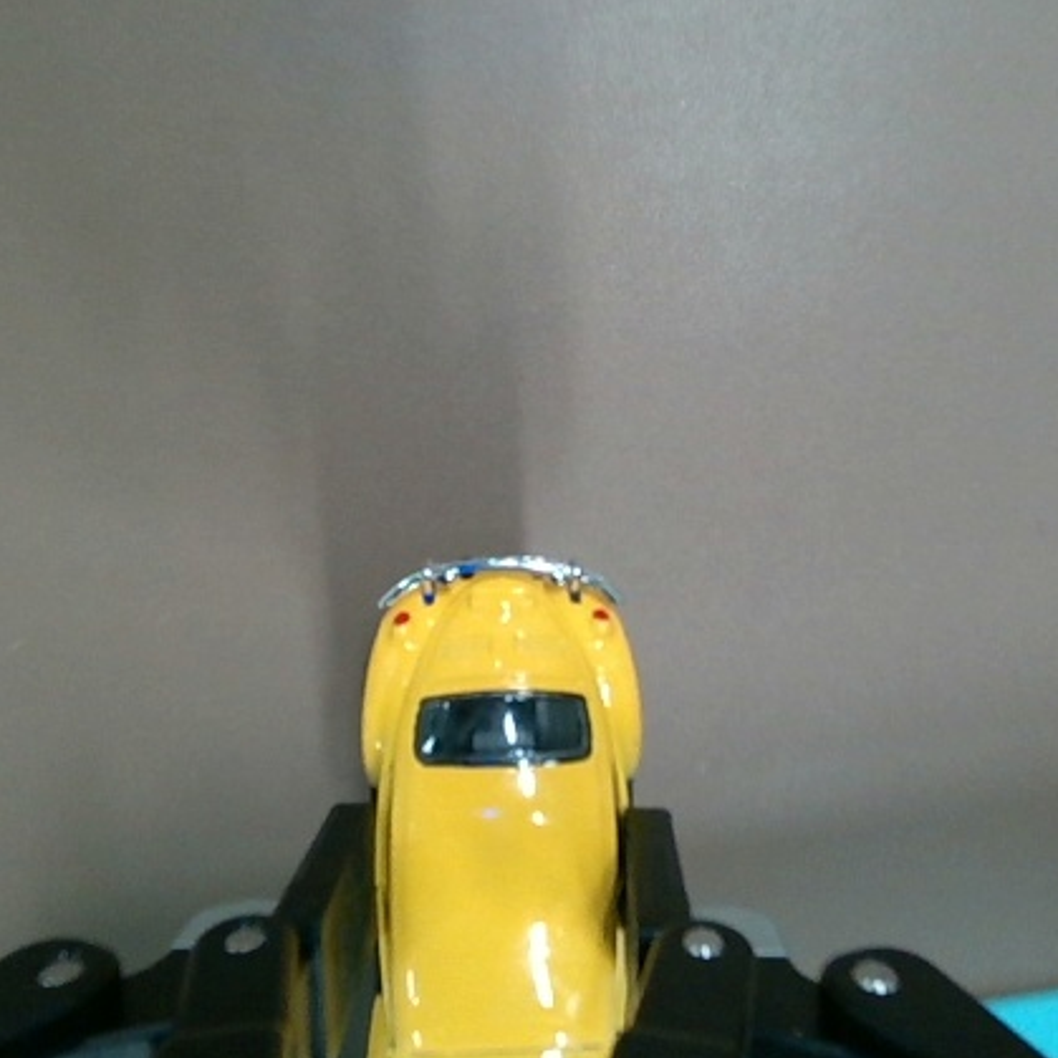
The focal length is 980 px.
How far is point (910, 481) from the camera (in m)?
0.240
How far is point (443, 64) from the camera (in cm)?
22.7
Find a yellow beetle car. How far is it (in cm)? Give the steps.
Position in the image: (503, 700)
Edge pixels: (377, 833), (619, 833)
Apparent size = 619 − 377 = 242 px
Real size ≈ 3.7 cm
Distance = focal length × real size / apparent size = 980 × 3.7 / 242 = 15.0 cm
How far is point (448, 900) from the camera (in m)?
0.143
